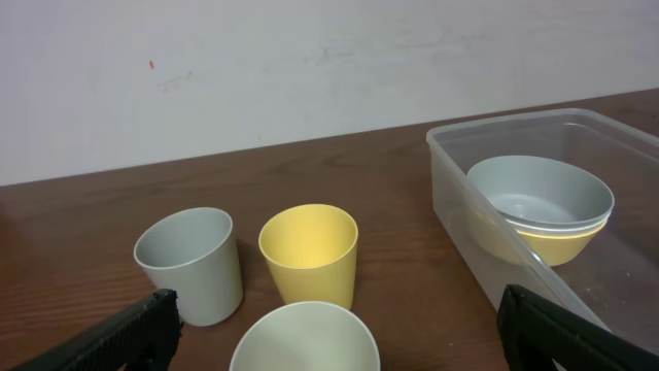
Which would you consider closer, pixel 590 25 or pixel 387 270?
pixel 387 270

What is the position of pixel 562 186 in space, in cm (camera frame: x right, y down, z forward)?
(23.6, 0.0, 33.9)

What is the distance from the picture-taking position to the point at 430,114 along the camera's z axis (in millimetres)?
599

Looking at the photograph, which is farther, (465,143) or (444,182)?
(465,143)

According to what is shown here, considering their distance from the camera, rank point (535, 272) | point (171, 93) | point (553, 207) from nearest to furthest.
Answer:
point (535, 272) < point (553, 207) < point (171, 93)

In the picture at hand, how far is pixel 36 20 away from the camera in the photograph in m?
0.458

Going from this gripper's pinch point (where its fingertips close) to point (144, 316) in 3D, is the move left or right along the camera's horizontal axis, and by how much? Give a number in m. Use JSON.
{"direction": "left", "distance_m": 0.044}

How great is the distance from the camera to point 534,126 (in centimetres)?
36.1

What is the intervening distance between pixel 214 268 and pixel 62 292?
0.701ft

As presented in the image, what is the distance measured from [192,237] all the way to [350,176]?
245 mm

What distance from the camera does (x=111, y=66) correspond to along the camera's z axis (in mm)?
497

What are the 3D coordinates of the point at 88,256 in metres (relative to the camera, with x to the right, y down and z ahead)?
(-0.287, 0.082, 0.389)

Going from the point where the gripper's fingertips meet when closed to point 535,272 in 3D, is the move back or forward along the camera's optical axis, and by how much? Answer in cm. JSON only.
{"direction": "forward", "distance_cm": 10.3}

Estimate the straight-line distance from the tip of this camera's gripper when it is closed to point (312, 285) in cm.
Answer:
15.2

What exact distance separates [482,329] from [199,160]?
49.5cm

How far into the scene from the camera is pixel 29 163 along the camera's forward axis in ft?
1.831

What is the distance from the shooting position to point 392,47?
53.0 cm

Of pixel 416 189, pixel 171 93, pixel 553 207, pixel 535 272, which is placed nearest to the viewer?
pixel 535 272

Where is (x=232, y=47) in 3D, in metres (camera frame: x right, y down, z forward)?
(-0.151, -0.209, 0.503)

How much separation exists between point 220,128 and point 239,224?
0.222 metres

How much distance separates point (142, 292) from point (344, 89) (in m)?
0.407

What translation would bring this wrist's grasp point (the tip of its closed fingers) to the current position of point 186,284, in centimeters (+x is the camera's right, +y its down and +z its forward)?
(-10.9, 4.1, 15.7)

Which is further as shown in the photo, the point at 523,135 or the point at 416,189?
the point at 416,189

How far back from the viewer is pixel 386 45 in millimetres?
528

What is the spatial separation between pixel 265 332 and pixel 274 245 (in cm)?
8.5

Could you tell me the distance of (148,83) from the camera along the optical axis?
20.29 inches

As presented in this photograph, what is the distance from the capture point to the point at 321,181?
0.479m
